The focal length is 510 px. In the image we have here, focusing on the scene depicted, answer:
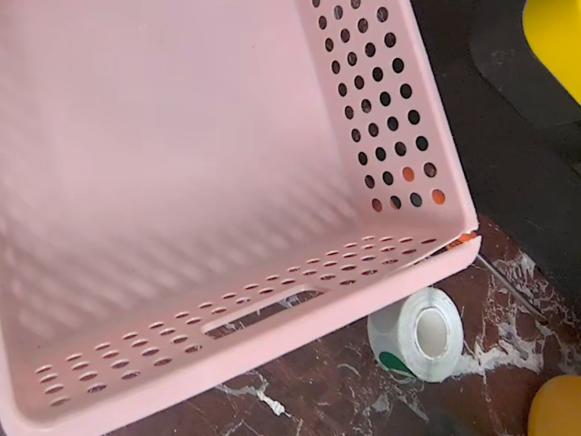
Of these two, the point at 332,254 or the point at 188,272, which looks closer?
the point at 188,272

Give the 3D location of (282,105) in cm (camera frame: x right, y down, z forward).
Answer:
(-0.7, -7.1, 34.5)

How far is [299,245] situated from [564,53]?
0.167 meters

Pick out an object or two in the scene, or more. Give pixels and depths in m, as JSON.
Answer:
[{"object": "pink perforated plastic basket", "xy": [226, 362], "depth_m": 0.226}]

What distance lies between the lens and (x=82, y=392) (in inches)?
8.12

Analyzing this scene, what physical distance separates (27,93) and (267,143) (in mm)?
153

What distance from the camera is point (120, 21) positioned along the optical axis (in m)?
0.284

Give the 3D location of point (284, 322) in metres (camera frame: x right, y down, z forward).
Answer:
(-0.006, 0.043, 0.246)

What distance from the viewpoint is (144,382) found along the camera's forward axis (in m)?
0.208

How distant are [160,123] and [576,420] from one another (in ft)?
1.087

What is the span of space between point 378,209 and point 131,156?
16.1 cm

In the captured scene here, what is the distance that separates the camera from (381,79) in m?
0.321

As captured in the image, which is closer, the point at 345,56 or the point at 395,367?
the point at 345,56

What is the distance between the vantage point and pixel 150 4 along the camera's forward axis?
29.6 cm

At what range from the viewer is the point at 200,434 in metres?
0.304

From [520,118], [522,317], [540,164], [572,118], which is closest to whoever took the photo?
[572,118]

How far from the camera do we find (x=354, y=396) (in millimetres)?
366

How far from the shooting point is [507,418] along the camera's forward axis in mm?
441
